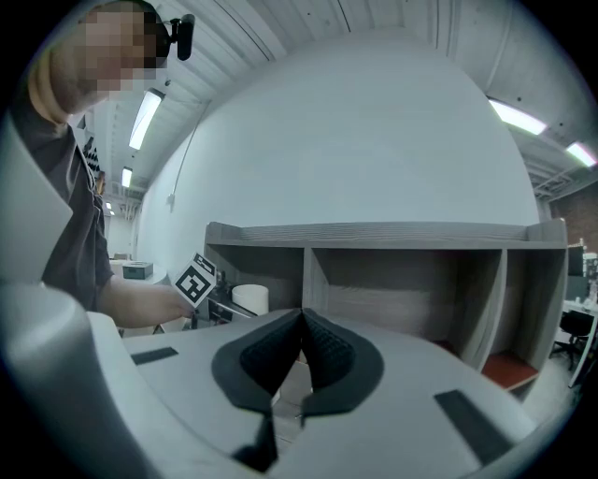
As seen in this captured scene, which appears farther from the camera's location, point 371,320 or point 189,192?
point 189,192

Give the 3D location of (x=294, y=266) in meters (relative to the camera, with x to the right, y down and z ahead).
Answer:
(-0.018, 0.070, 0.366)

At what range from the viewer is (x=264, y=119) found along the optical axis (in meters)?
0.536

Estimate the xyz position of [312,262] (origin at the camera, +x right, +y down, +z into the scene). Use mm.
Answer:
(16, 35, 211)

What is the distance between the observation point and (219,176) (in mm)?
609

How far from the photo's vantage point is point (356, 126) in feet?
1.147

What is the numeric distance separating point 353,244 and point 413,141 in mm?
360

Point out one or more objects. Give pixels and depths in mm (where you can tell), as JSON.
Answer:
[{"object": "shelf", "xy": [392, 235], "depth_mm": 263}, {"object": "cup", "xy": [250, 298]}]

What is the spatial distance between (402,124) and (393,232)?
1.090 ft

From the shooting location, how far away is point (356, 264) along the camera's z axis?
0.988ft

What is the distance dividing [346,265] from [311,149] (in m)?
0.368

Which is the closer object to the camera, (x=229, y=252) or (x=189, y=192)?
(x=229, y=252)

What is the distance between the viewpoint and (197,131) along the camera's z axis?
96.9 centimetres

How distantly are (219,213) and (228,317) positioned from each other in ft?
1.571

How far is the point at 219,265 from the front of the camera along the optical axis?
0.370m

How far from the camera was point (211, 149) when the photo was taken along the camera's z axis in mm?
719

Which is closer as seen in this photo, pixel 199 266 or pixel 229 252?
pixel 199 266

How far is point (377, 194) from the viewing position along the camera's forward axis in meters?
0.312
